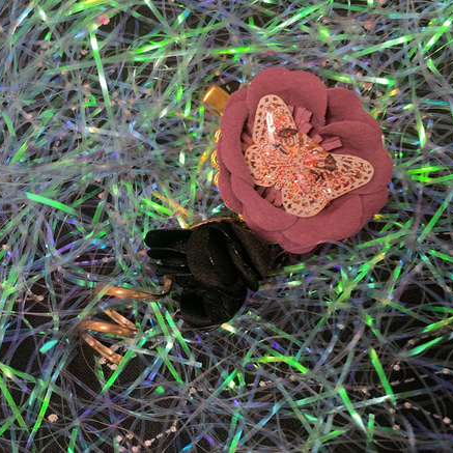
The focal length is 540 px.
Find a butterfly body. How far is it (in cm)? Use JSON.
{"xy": [299, 162], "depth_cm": 17.1}
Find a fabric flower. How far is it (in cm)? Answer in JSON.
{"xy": [327, 132], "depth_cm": 17.2}
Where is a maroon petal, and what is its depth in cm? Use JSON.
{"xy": [329, 223], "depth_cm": 16.9}
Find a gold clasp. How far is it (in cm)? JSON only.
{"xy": [117, 318], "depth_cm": 19.9}
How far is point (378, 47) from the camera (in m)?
0.205
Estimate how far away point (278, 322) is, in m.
0.196
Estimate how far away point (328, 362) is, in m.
0.191
